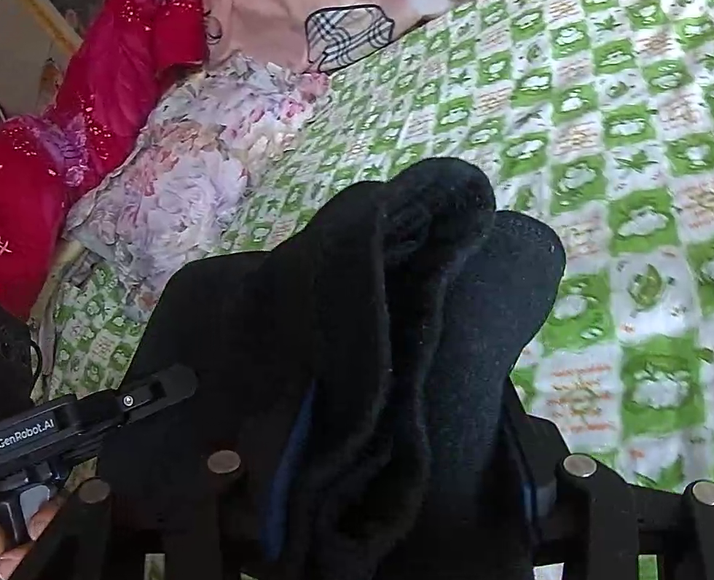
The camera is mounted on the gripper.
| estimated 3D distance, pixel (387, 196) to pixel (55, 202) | 0.597 metres |
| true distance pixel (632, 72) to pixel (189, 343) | 0.365 metres |
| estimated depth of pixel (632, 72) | 0.274 metres |
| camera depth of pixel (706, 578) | 0.043 metres |
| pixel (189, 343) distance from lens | 0.215 metres |
